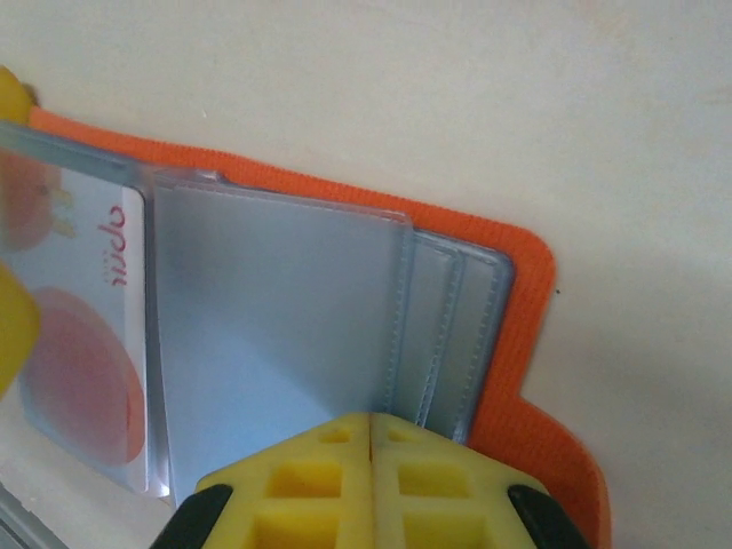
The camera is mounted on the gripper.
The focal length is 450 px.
From the viewpoint of this photo, the spot at (50, 479) is 18.4 cm away.
From the viewpoint of this photo, the spot at (429, 431) is 8.2 cm away.
From the viewpoint of this photo, the spot at (78, 278) is 10.9 cm away.
From the viewpoint of this photo, the spot at (553, 488) is 8.0 cm away.
From the viewpoint of this photo, the spot at (714, 422) is 6.8 cm away.
From the viewpoint of this photo, the spot at (295, 268) is 8.7 cm away.
Straight-line distance, the spot at (714, 422) to the spot at (50, 479): 22.6 cm.
